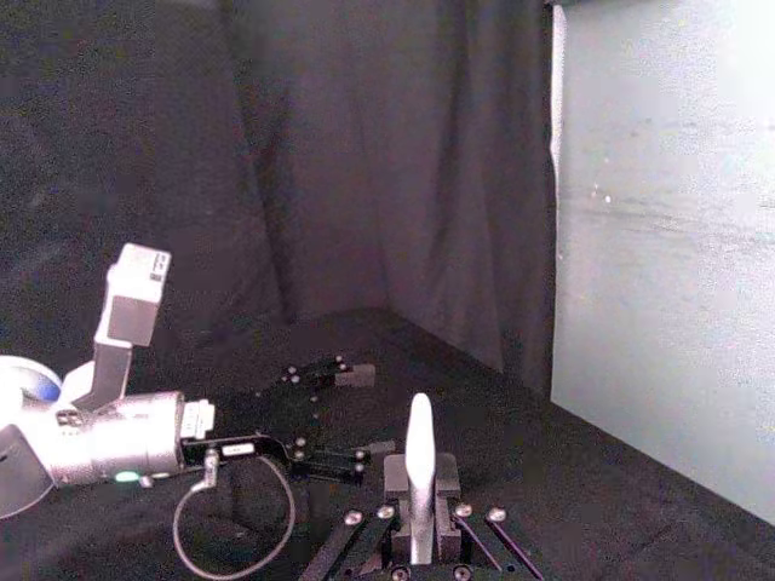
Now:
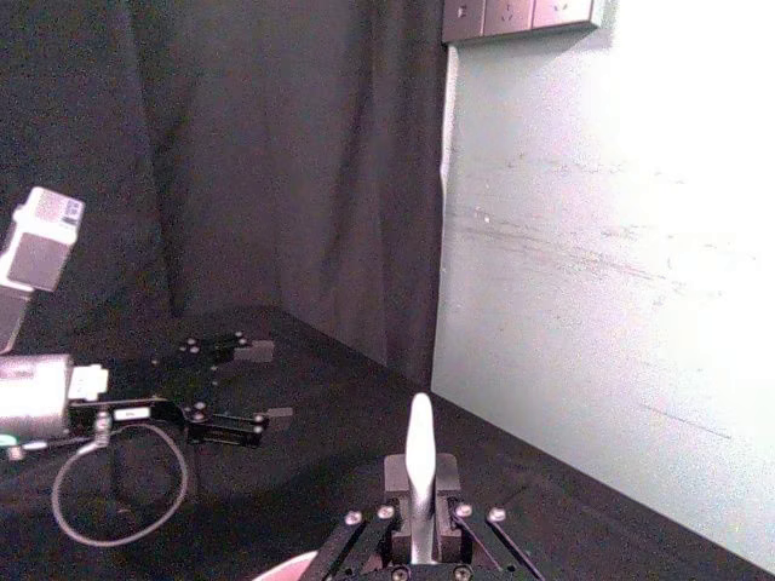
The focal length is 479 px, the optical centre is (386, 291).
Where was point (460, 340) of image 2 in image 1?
[582, 333]
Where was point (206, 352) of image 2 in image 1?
[306, 381]
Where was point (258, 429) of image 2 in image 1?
[359, 466]
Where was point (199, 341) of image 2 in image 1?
[299, 370]
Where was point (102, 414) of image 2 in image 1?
[210, 451]
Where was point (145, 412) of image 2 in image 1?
[250, 447]
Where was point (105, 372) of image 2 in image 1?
[212, 408]
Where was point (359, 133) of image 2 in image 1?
[457, 119]
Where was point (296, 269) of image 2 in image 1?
[400, 266]
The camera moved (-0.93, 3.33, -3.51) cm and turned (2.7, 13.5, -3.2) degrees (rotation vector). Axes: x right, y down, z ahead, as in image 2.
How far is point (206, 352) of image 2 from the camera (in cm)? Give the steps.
Match in image 1: (306, 381)
Lens distortion: small
With the camera's turn undone = (306, 381) rotated by (-2.7, -13.5, 3.2) degrees = (175, 404)
Parallax in y = 404 - 352 = 52 px
Pixels from centre = 404 - 291 = 113 px
Depth = (focal length * move down - pixels from centre * move ahead) / parallax = (479 * 3.33 - 113 * (-3.51)) / 52 = (1595.07 - (-396.63)) / 52 = 1991.7 / 52 = 38.3 cm
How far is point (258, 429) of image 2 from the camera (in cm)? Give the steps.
Match in image 1: (359, 466)
Lens distortion: small
With the camera's turn undone = (359, 466) rotated by (-2.7, -13.5, 3.2) degrees = (229, 496)
Parallax in y = 496 - 429 = 67 px
Pixels from centre = 496 - 291 = 205 px
Depth = (focal length * move down - pixels from centre * move ahead) / parallax = (479 * 3.33 - 205 * (-3.51)) / 67 = (1595.07 - (-719.55)) / 67 = 2314.62 / 67 = 34.5 cm
